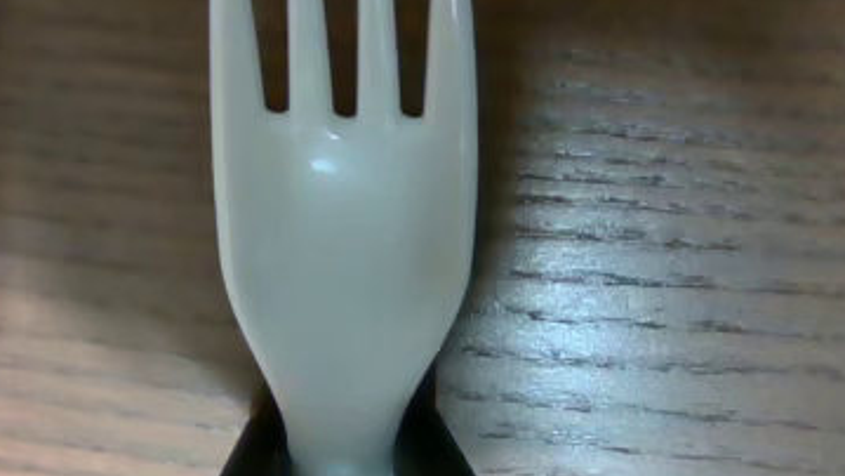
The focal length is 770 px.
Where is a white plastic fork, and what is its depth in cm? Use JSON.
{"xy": [342, 192], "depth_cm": 7.8}
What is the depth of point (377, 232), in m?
0.080
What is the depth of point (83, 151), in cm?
8.1
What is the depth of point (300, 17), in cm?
7.1
